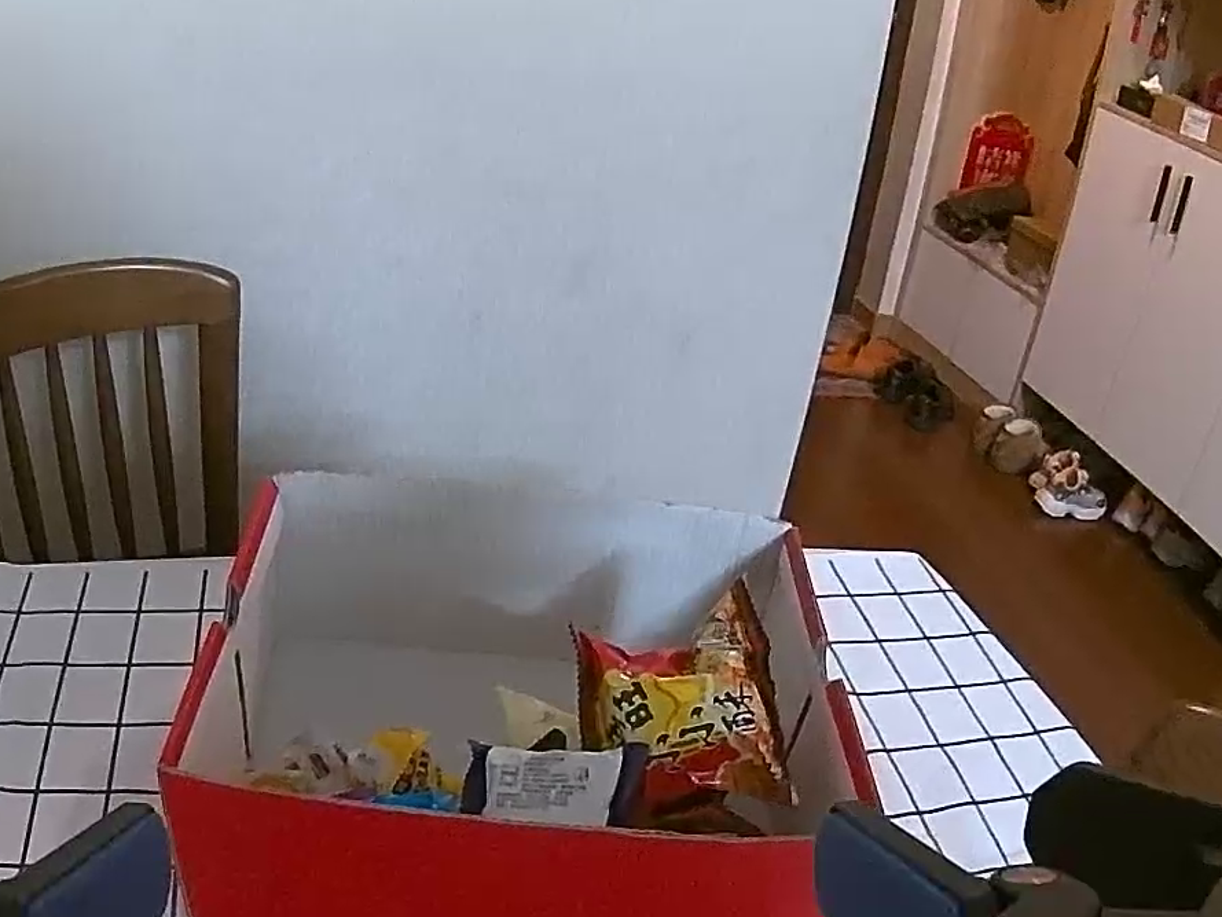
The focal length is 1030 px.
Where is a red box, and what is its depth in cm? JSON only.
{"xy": [378, 602], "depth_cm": 56.1}
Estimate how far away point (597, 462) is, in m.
1.422
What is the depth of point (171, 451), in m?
1.094
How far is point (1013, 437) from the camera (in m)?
2.363
